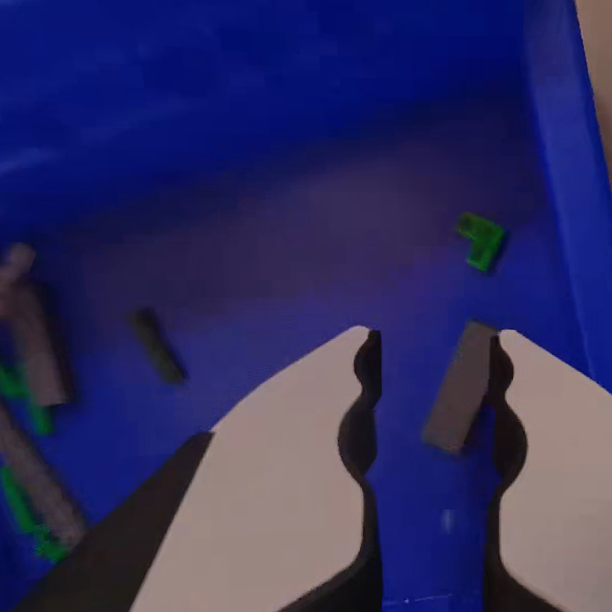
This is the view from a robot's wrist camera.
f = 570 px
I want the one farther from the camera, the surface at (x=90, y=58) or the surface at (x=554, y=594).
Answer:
the surface at (x=90, y=58)
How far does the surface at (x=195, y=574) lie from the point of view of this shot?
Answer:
roughly 2.8 inches
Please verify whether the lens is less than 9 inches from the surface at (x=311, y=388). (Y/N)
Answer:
Y
